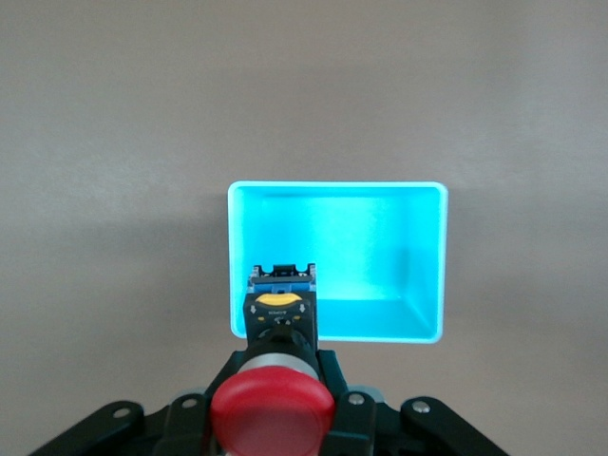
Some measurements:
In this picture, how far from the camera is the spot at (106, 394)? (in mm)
339 mm.
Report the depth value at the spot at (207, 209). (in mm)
315 mm.
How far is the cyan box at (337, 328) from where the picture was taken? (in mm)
263 mm.
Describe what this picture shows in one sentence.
Seen from above, a black gripper with a round red part on it reaches over a bright cyan, empty-looking box on a plain greyish surface.
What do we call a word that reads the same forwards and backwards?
It is called a palindrome.
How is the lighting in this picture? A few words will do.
Fairly even, with soft shadows
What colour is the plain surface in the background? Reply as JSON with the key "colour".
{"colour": "grey"}
